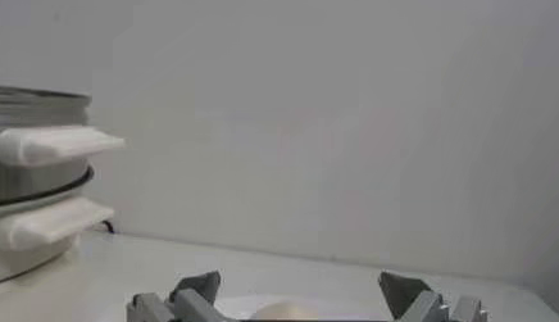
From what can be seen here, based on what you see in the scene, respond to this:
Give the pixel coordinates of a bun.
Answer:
(280, 313)

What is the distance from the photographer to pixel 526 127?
22.29 inches

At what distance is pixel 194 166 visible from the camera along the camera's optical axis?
0.652m

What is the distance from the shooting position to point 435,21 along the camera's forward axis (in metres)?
0.566

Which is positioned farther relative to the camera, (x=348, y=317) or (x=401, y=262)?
(x=401, y=262)

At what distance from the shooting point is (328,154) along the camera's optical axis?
61.6 centimetres

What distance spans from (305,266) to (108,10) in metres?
0.477

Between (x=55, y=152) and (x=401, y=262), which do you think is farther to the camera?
(x=401, y=262)

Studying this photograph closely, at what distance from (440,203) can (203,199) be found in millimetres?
351

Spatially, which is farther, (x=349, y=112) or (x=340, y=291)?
(x=349, y=112)

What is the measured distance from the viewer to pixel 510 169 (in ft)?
1.896

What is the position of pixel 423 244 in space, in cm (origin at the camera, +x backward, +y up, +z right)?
(-61.3, -12.2, 21.1)

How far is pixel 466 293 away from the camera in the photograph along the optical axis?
1.819 ft

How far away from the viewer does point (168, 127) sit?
651 millimetres

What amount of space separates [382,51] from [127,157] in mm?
412

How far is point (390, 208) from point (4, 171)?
481mm

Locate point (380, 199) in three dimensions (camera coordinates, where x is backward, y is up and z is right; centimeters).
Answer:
(-61.3, -5.6, 14.6)

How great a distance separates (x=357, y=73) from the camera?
0.593 meters
